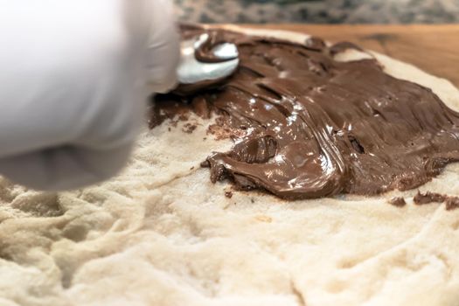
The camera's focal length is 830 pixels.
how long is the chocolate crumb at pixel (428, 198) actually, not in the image Around 2.1 cm, longest side.
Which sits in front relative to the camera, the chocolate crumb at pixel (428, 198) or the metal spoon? The chocolate crumb.
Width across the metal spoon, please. My estimate is 4.4 cm.
